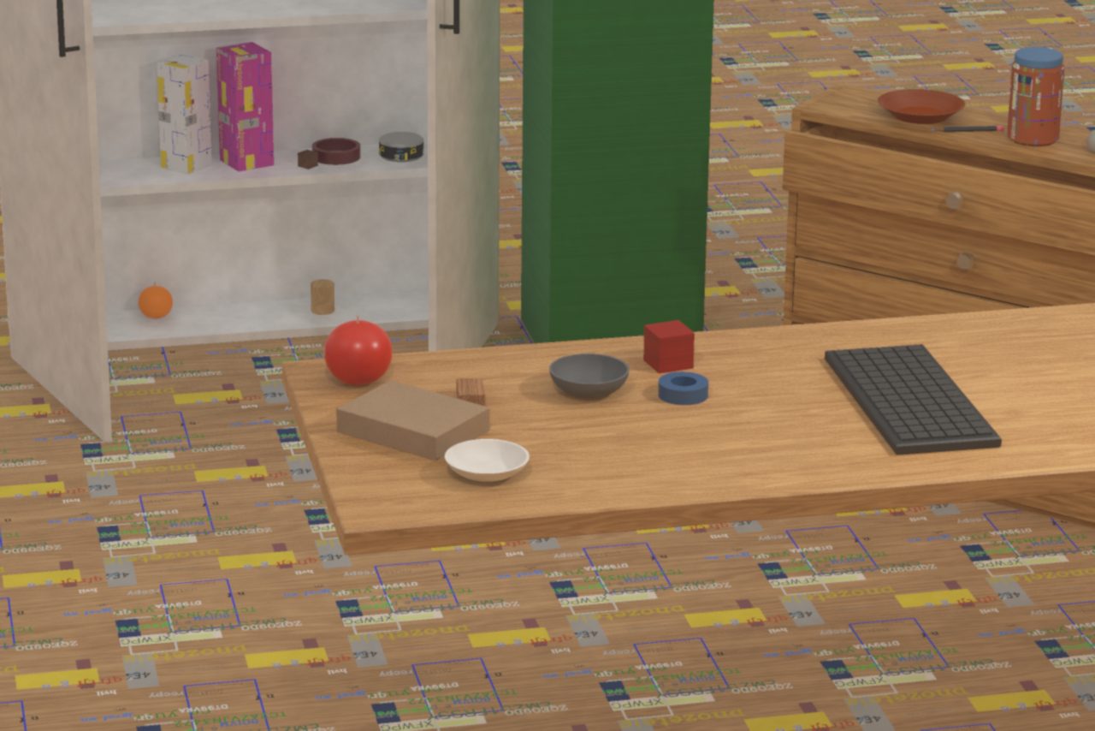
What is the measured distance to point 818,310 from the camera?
17.252 feet

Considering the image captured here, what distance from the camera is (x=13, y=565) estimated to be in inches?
194.79

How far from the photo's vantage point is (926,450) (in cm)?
364.7

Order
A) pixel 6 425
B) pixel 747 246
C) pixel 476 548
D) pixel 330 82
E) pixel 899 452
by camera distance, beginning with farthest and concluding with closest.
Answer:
pixel 747 246
pixel 330 82
pixel 6 425
pixel 476 548
pixel 899 452

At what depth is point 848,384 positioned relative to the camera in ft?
12.521

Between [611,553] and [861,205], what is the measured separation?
2.305 feet

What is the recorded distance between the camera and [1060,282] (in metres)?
4.990

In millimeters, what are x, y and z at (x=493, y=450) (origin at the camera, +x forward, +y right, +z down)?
(3615, -63, 99)

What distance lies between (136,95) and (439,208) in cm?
72.6

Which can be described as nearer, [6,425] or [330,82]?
[6,425]

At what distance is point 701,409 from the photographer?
148.19 inches

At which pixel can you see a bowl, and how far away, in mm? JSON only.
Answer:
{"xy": [487, 459], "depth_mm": 3609}

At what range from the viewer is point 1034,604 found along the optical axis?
15.932 ft

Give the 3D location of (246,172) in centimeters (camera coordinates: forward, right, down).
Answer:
(576.0, -55.8, -35.8)

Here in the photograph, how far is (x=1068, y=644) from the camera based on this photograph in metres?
4.731

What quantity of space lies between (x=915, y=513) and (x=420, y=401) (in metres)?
1.665

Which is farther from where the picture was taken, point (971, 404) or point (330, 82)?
point (330, 82)

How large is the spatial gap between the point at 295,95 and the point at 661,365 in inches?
84.30
